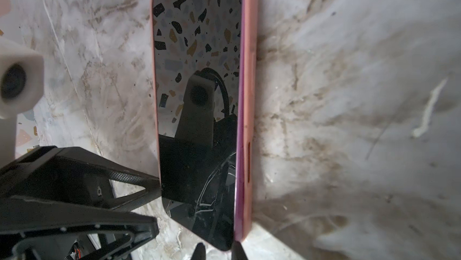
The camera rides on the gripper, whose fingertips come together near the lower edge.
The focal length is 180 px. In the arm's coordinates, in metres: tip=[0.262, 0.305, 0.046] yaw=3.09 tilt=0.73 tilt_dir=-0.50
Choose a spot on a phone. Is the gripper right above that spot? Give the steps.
Phone: at (203, 19)
Where the gripper would land: (232, 237)
Error right in the picture ≈ -0.018 m
Error up in the picture ≈ 0.111 m
Picture right, in the arm's axes = (cos(yaw), sin(yaw)) = (cos(3.09), sin(3.09)) = (-0.999, 0.052)
Picture up, in the arm's axes = (-sin(yaw), cos(yaw)) = (-0.052, -0.999)
Move = error right * picture right + error up * picture up = -0.018 * (-0.999, 0.052) + 0.111 * (-0.052, -0.999) = (0.012, -0.112) m
New position = tip + move = (0.262, 0.305) + (0.012, -0.112) = (0.274, 0.193) m
Distance to move = sqrt(0.012^2 + (-0.112)^2) = 0.113 m
Lined up (within 0.02 m)? 0.113 >= 0.02, so no
